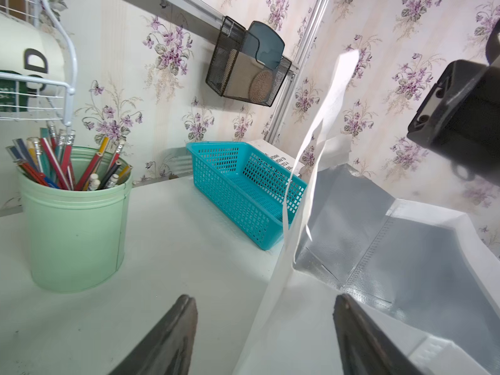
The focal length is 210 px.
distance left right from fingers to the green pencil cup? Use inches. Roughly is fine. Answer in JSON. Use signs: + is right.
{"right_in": -8}
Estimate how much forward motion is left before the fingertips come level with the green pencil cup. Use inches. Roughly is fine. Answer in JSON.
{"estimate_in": 5}
